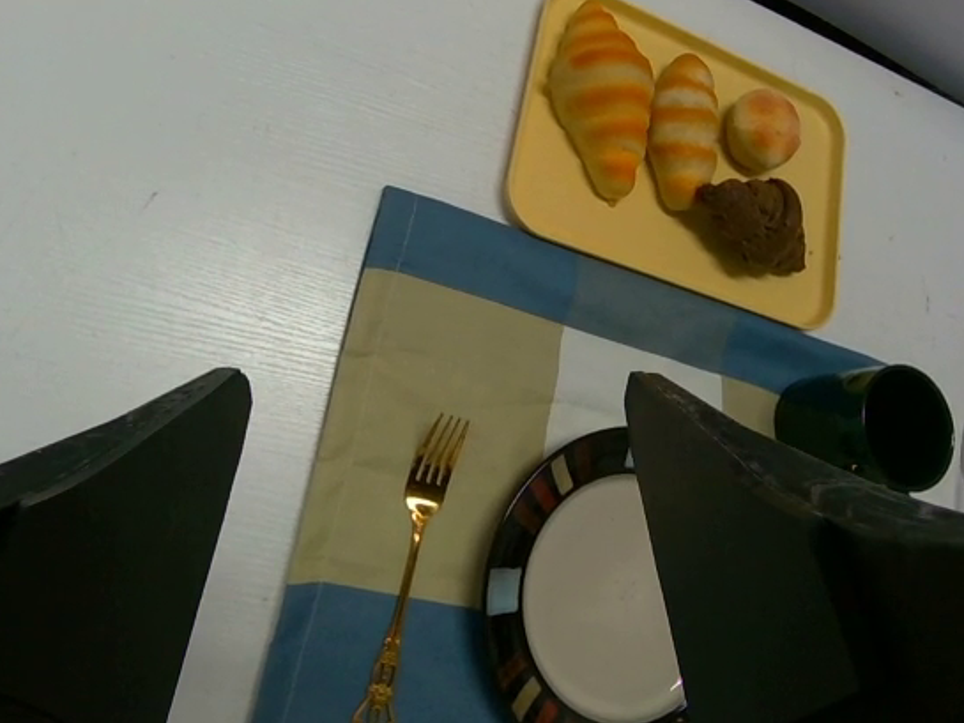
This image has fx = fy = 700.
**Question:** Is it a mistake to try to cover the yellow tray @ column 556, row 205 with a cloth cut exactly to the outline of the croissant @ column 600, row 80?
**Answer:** yes

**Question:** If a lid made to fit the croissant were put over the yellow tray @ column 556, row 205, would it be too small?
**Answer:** yes

